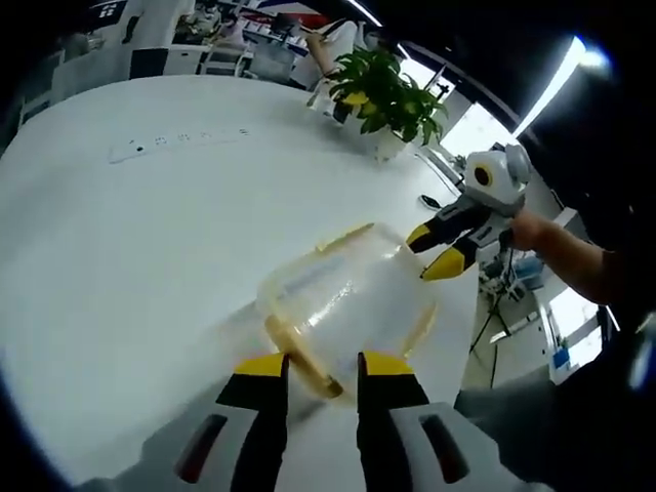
* **camera range to the yellow latch at column 302, row 359:** 0.11 m
* **camera range to the spot at column 442, row 164:** 3.00 m
* **camera range to the spot at column 469, row 114:** 3.53 m
* **camera range to the spot at column 501, row 315:** 2.65 m
* **camera range to the spot at column 153, row 260:** 0.16 m
* **camera range to the spot at column 287, row 213:** 0.28 m
